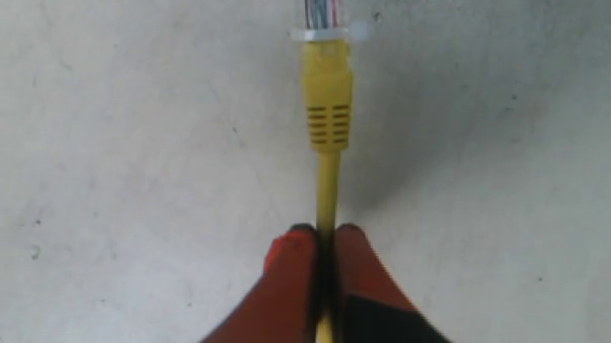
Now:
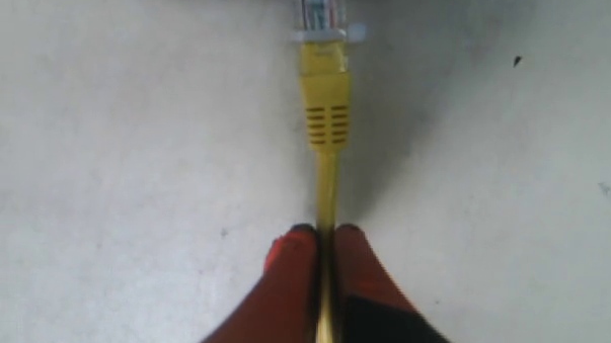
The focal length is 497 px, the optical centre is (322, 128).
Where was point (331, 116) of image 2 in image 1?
moved
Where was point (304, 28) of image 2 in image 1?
moved
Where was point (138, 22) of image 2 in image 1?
out of view
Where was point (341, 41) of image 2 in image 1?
moved
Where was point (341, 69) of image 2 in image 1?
moved
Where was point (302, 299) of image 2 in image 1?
on the gripper
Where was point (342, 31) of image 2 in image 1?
moved
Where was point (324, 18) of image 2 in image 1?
moved
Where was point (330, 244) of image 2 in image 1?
on the gripper
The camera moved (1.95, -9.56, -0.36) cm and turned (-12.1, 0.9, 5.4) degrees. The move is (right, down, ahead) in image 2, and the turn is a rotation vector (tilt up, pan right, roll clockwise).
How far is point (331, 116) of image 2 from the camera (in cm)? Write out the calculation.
Same point in image 1: it moved, so can't triangulate
Estimated depth ≈ 11.1 cm
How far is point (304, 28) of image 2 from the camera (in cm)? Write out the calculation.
Same point in image 1: it moved, so can't triangulate
Estimated depth ≈ 10.7 cm
